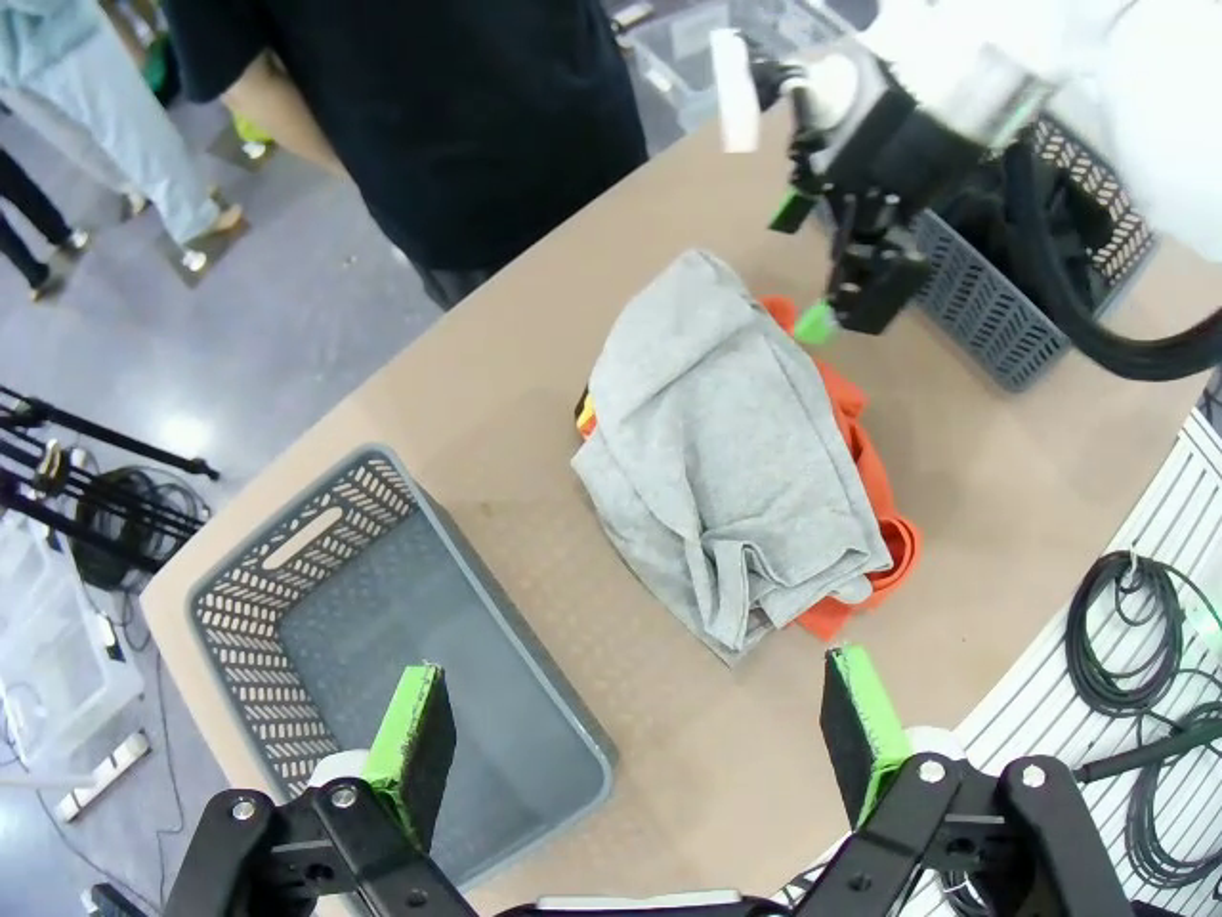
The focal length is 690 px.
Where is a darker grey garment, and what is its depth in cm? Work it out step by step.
Position in the image: (715, 467)
Endpoints: (634, 298), (793, 615)
Span in the image = sqrt((793 - 634)**2 + (615 - 298)**2) = 355 px
Real span ~ 26.2 cm
Depth = focal length * real span / span in the image = 690 * 26.2 / 355 = 50.9 cm
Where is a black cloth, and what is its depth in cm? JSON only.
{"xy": [478, 119], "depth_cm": 63.0}
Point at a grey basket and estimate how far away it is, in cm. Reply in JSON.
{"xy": [969, 297], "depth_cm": 51.7}
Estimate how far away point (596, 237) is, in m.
0.670
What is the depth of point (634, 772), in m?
0.514
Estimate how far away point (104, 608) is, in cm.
159.9
